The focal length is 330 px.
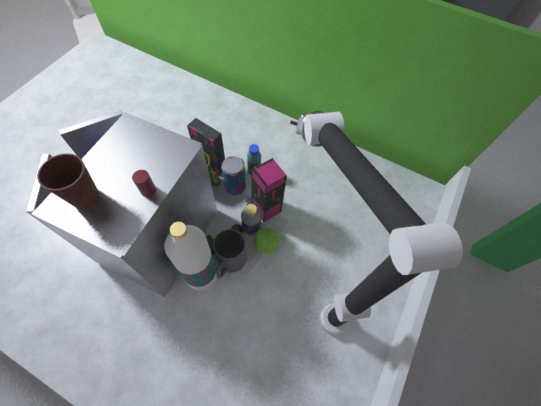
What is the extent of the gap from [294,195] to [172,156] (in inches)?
17.53

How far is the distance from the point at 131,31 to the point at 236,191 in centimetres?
85.8

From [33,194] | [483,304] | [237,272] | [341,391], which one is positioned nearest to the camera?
[33,194]

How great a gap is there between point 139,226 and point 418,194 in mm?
843

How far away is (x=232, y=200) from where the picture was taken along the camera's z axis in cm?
100.8

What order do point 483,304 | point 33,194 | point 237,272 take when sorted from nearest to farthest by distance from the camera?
point 33,194 < point 237,272 < point 483,304

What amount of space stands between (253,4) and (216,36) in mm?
211

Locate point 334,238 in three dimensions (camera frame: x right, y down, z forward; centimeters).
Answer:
(18.8, 10.6, 96.2)

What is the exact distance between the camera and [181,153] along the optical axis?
0.69m

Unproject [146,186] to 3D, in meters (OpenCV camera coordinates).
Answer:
(-0.232, -0.031, 0.612)

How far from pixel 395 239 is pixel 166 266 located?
572 mm

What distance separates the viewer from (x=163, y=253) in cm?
74.0

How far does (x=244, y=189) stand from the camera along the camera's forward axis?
1019 mm

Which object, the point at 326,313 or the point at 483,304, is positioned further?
the point at 483,304

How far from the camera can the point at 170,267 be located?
812 mm

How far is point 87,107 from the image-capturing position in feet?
3.81

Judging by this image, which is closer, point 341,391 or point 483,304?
point 341,391

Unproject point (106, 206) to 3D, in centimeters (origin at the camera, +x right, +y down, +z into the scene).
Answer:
(-31.6, 0.7, 62.9)

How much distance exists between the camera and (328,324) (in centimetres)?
81.5

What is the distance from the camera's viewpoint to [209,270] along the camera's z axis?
782mm

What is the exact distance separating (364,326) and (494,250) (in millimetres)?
1069

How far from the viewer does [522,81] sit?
29.60 inches

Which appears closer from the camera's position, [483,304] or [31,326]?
[31,326]
